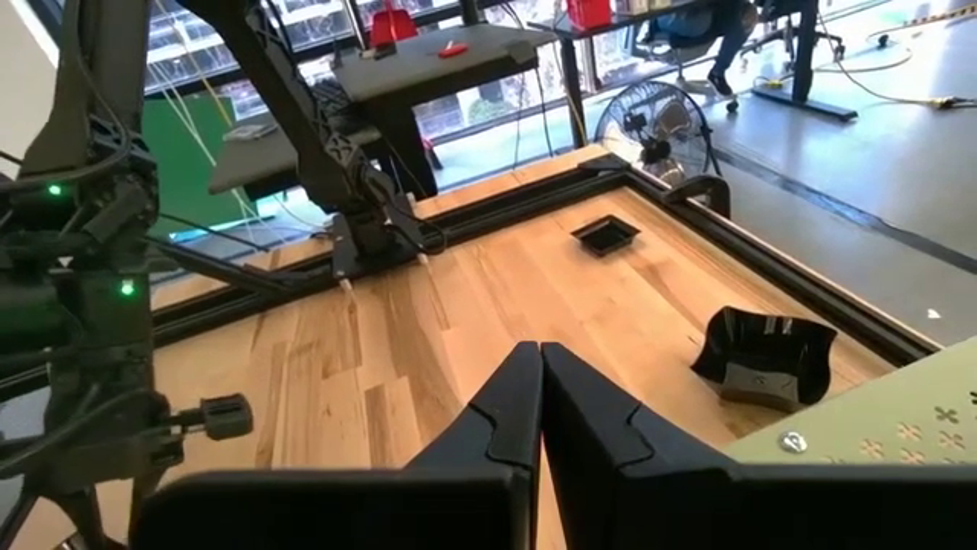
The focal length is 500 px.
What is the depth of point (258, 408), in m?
0.50
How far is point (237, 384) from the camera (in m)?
0.54
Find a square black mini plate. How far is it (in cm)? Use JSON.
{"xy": [605, 236], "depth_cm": 60.4}
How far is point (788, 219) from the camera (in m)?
2.09
